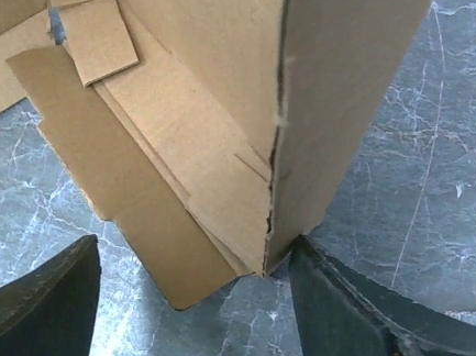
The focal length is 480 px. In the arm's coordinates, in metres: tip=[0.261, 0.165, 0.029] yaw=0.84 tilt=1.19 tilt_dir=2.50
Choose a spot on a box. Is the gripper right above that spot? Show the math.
Box: pixel (183, 104)
Spot straight below the gripper: (205, 254)
Offset right in the picture ≈ -0.006 m
Offset up in the picture ≈ 0.053 m
Picture right, in the arm's axes = (cos(yaw), sin(yaw)) = (cos(0.84), sin(0.84)) = (0.667, 0.745)
Picture up, in the arm's axes = (-sin(yaw), cos(yaw)) = (-0.745, 0.667)
Move = offset right × picture right + offset up × picture up = -0.006 × (0.667, 0.745) + 0.053 × (-0.745, 0.667) = (-0.043, 0.031) m
Goal = tip + move = (0.261, 0.165) + (-0.043, 0.031) = (0.218, 0.196) m
Length of the move = √((-0.043)² + 0.031²) = 0.053 m
Lined up (within 0.02 m)? 0.053 ≥ 0.02, so no
